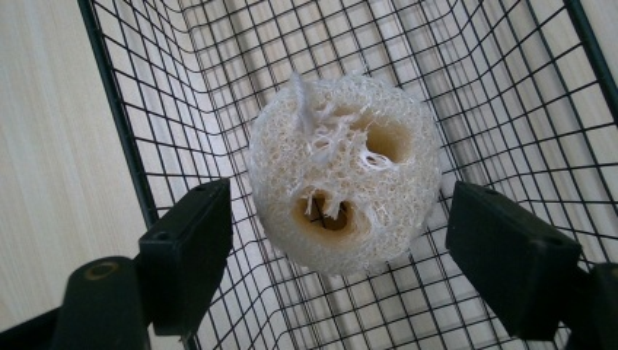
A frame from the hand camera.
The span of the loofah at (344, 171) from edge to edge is 2 inches.
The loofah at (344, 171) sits 4 inches from the camera.
